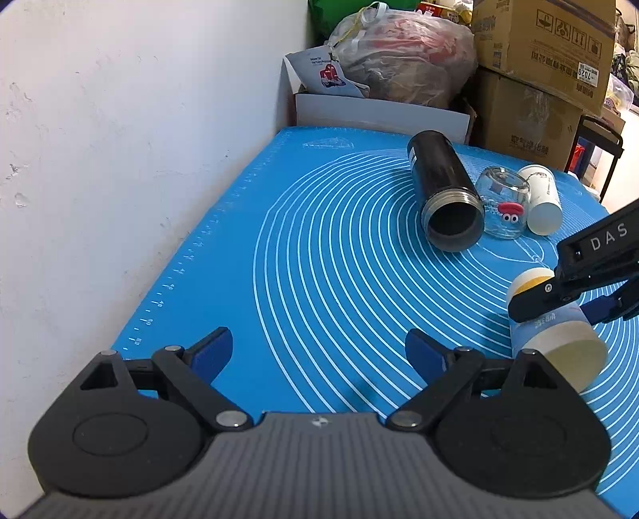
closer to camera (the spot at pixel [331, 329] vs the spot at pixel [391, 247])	spot at pixel [331, 329]
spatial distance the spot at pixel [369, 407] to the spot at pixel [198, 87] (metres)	0.34
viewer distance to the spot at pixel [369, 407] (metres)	0.16
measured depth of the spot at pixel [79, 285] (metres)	0.16
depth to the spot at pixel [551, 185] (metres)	0.28
